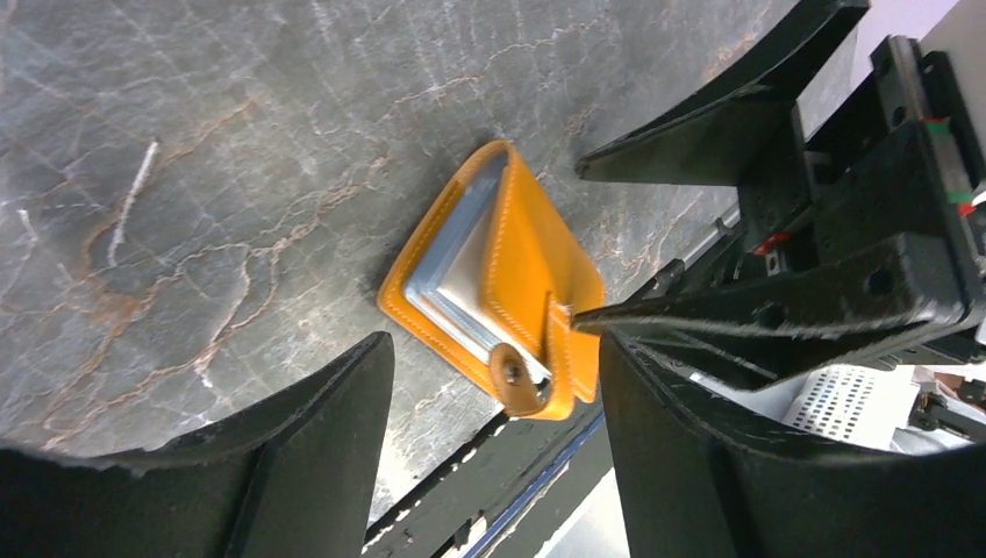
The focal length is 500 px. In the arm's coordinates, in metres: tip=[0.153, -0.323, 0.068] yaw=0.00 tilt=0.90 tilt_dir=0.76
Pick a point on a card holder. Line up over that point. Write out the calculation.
Card holder: at (535, 284)
Where the gripper would land: (404, 302)
Offset right in the picture: about 0.042 m
Offset up in the picture: about 0.004 m
Picture right, in the arm's axes = (cos(yaw), sin(yaw)) = (cos(0.00), sin(0.00)) = (1.000, 0.000)
Picture up, in the arm's axes = (-sin(yaw), cos(yaw)) = (0.000, 1.000)
Move = offset right * picture right + offset up * picture up = 0.042 * (1.000, 0.000) + 0.004 * (0.000, 1.000) = (0.042, 0.004) m
Target = tip + move = (0.153, -0.323) + (0.042, 0.004) = (0.195, -0.319) m
Length of the move = sqrt(0.042^2 + 0.004^2) = 0.042 m
Lined up before moving (within 0.02 m)? 0.042 >= 0.02, so no
